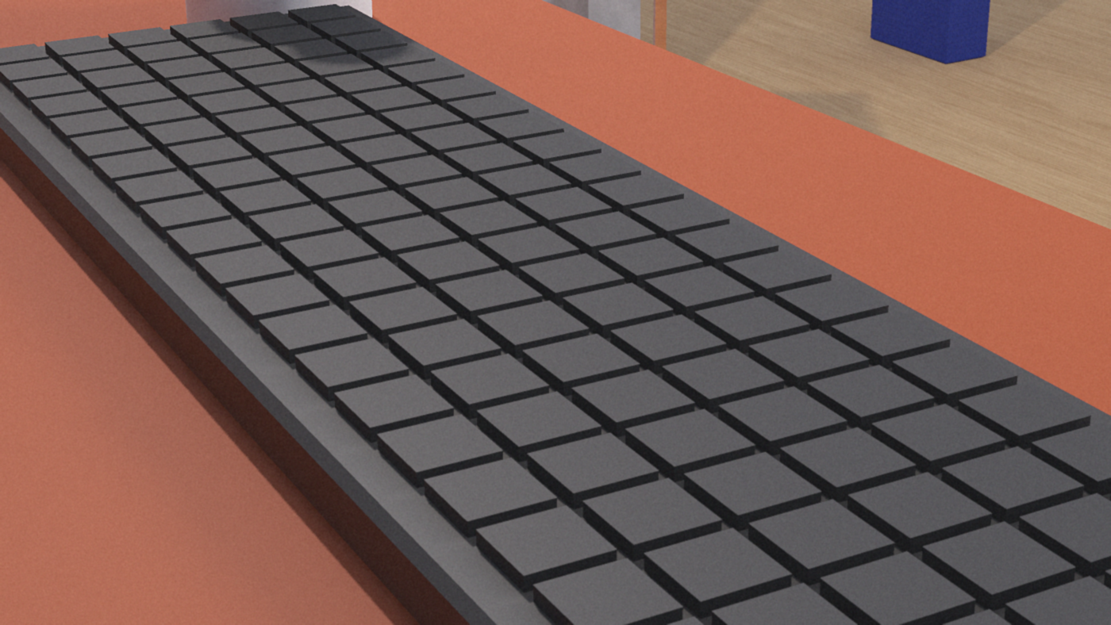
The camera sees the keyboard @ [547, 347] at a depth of 36.8 cm.
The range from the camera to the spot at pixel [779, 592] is 28.6 cm.
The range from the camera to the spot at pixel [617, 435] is 33.9 cm.
